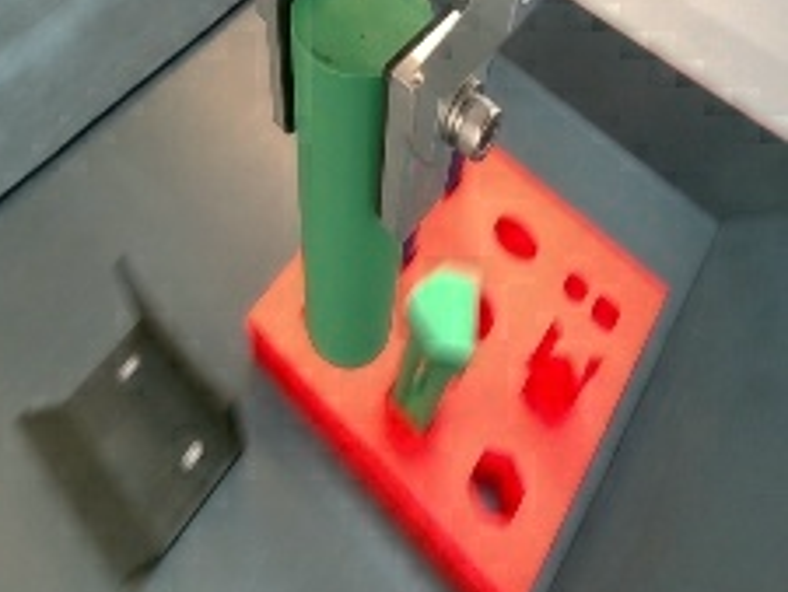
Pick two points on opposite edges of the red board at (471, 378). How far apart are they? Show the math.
Physical span ≈ 24.6 cm
Edge pixels: (362, 476), (619, 248)
Span in pixels = √((619 - 362)² + (476 - 248)²) = 344 px
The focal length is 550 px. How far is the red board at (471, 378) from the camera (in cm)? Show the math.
Depth = focal length · physical span / span in pixels = 550 · 24.6 / 344 = 39.3 cm
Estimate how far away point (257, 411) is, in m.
0.425
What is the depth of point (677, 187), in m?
0.522
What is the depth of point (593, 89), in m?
0.536
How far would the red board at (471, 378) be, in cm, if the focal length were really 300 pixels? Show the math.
Depth = focal length · physical span / span in pixels = 300 · 24.6 / 344 = 21.5 cm
